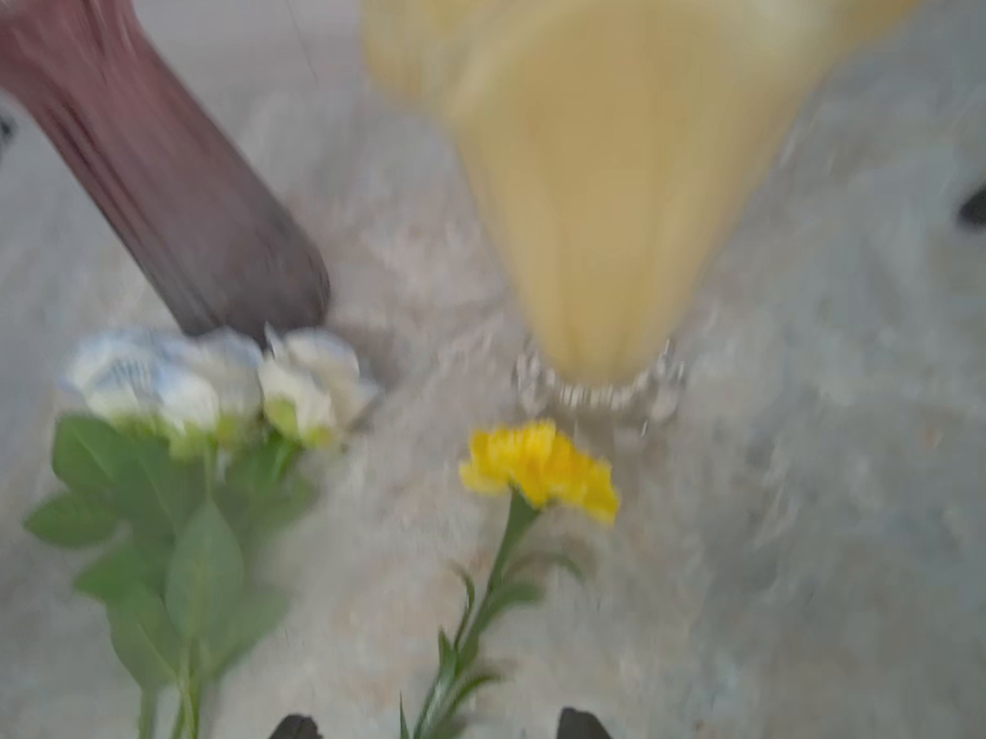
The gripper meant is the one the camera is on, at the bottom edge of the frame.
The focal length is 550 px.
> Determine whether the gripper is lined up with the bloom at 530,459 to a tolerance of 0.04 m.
Nope.
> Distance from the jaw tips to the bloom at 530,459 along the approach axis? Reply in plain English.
Looking down the gripper's axis, the fingertips are behind the bloom at 530,459 by 7.0 in.
